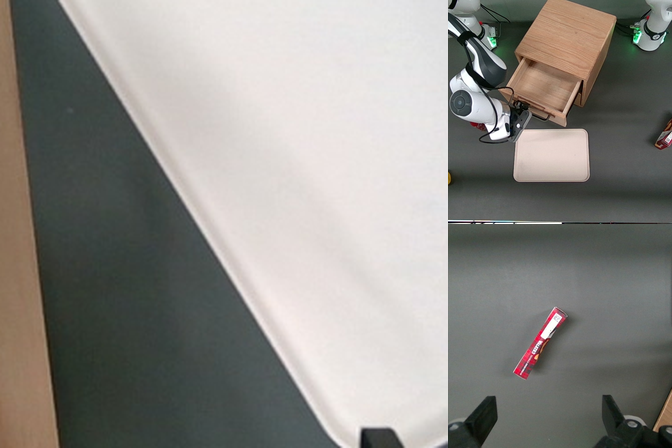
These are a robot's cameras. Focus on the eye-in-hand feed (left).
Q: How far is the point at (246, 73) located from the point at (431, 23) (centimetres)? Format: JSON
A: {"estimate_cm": 9.9}
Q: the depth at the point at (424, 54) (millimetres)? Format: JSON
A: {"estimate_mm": 356}
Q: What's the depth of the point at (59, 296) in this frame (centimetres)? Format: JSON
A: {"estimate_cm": 41.3}
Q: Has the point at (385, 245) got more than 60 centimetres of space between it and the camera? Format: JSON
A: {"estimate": false}
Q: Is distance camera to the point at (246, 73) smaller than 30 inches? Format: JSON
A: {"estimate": true}
